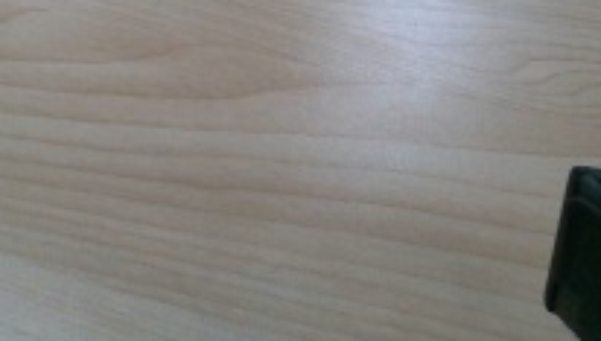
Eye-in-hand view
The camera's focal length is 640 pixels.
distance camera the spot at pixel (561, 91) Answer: Around 19.4 cm.
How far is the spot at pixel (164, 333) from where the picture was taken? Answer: Maybe 12.6 cm.
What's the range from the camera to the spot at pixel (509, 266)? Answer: It's 15.0 cm away.
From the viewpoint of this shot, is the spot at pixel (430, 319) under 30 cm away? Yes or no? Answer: Yes.
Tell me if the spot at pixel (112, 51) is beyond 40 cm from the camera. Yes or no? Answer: No.
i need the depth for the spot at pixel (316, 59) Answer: 18.9 cm from the camera.
